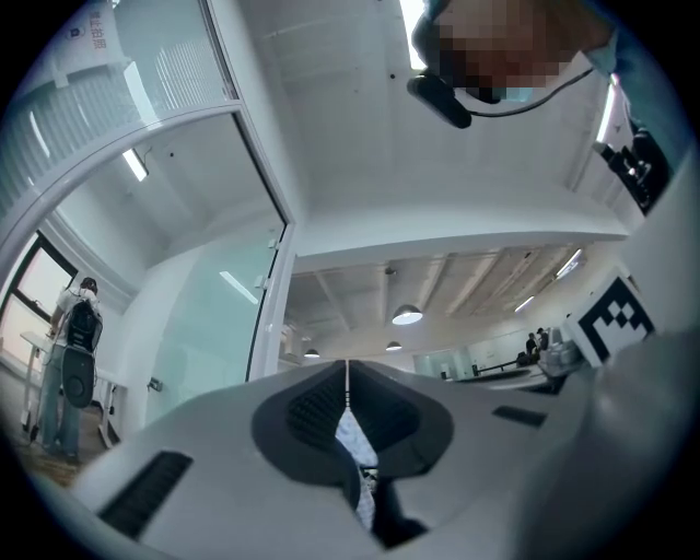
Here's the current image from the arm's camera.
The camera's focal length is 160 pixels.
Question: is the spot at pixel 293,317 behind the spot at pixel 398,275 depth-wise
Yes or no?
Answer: yes

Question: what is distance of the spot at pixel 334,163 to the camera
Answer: 1.90m

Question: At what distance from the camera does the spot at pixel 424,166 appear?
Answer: 1.93m

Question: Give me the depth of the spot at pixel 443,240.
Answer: 1.19m

